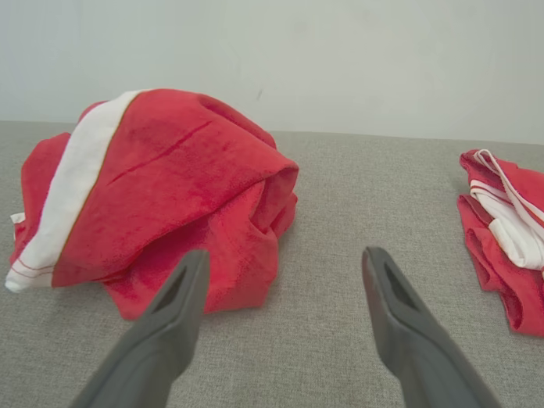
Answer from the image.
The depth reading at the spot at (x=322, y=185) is 35 cm.
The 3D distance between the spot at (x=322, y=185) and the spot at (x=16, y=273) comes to 24 cm.
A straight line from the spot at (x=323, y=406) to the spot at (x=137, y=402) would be 15 cm long.
